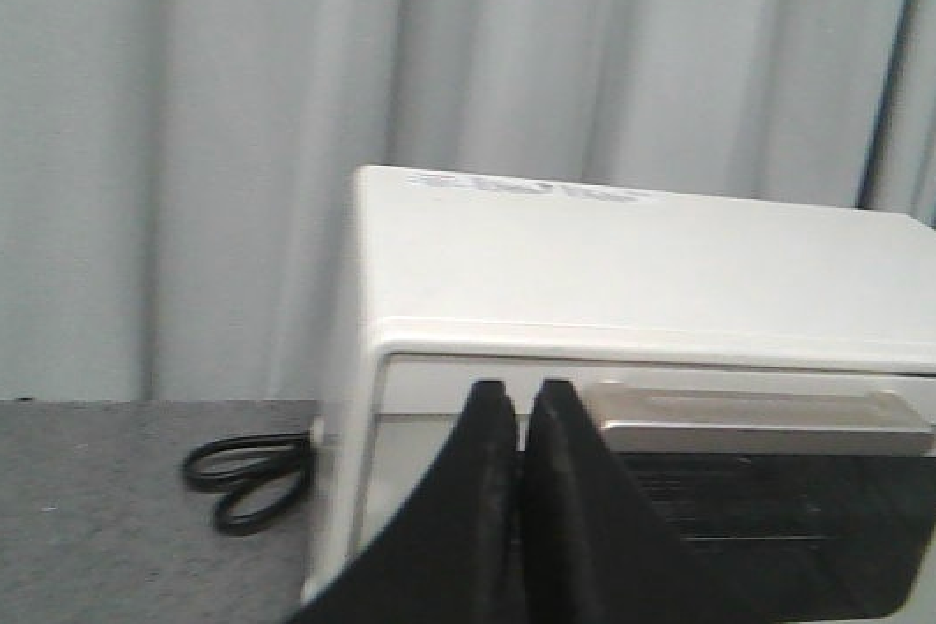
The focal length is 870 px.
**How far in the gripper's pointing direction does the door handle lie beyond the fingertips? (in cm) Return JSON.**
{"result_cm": 17.4}

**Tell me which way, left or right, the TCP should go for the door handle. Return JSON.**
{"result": "right"}

